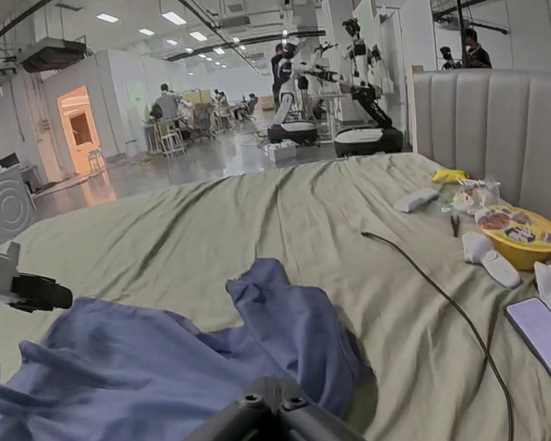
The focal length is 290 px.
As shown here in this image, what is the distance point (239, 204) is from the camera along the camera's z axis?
33.44 inches

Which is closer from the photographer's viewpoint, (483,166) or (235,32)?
(483,166)

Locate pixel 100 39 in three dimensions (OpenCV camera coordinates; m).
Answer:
(-4.571, -4.969, 5.958)

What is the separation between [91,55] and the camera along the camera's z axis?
5774mm

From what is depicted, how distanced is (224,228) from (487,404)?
2.066 feet

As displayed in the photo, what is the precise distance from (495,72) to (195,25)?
8.078m

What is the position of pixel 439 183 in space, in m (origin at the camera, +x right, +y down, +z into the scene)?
(0.489, -0.122, 0.782)

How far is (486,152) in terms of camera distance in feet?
2.216

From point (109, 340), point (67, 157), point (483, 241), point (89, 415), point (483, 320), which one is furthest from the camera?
point (67, 157)

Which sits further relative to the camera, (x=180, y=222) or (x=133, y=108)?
(x=133, y=108)

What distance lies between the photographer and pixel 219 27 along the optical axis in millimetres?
6740

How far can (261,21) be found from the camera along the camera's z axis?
671.8cm

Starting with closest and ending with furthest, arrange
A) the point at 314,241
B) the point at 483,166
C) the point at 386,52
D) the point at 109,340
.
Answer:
the point at 109,340 < the point at 314,241 < the point at 483,166 < the point at 386,52

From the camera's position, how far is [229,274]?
0.519 metres

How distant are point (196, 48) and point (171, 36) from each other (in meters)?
0.758

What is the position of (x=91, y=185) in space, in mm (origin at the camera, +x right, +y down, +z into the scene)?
(-3495, -756, 4856)

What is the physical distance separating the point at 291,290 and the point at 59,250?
2.652ft

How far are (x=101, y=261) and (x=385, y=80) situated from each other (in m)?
3.780

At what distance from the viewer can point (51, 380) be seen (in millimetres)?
286

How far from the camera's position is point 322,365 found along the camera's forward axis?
27.6 centimetres

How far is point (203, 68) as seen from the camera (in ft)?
22.683

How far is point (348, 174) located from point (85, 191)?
5096 millimetres

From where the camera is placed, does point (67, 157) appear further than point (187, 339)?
Yes
